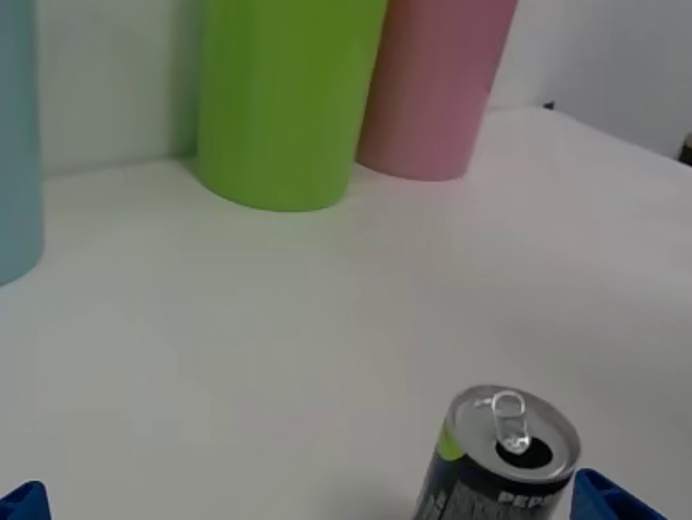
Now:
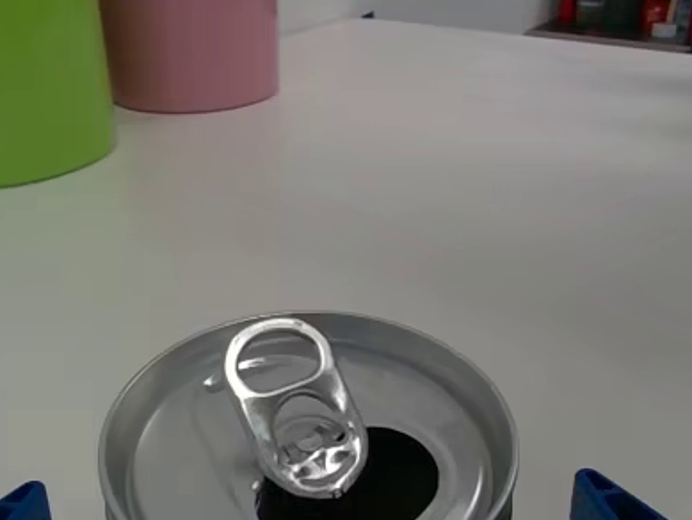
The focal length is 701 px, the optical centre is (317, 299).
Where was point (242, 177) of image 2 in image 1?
[435, 246]
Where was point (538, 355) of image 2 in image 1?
[606, 428]
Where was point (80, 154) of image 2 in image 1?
[328, 199]
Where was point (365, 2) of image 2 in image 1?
[551, 92]
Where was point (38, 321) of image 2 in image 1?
[308, 320]
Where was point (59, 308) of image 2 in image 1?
[320, 315]
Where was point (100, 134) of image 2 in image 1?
[342, 187]
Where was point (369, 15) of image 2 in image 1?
[549, 105]
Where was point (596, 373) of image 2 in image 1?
[639, 449]
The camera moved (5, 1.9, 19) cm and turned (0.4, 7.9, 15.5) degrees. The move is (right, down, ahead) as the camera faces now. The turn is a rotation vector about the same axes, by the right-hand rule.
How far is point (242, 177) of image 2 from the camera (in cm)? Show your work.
Same point in image 1: (435, 246)
Lens distortion: small
With the camera's turn undone = (435, 246) rotated by (-0.4, -7.9, -15.5) degrees = (321, 235)
Disparity in x = 321 - 242 = 79 px
Pixels from centre = 321 - 317 = 4 px
Depth = (focal length × move right - pixels from centre × move ahead) / disparity = (701 × 5 - 4 × 19) / 79 = (3505 - 76) / 79 = 3429 / 79 = 43.4 cm
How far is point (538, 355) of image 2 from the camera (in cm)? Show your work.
Same point in image 1: (606, 428)
Lens distortion: small
With the camera's turn undone = (606, 428) rotated by (-0.4, -7.9, -15.5) degrees = (523, 361)
Disparity in x = 523 - 538 = -15 px
Pixels from centre = 523 - 317 = 206 px
Depth = (focal length × move right - pixels from centre × move ahead) / disparity = (701 × 5 - 206 × 19) / (-15) = (3505 - 3914) / (-15) = -409 / (-15) = 27.3 cm
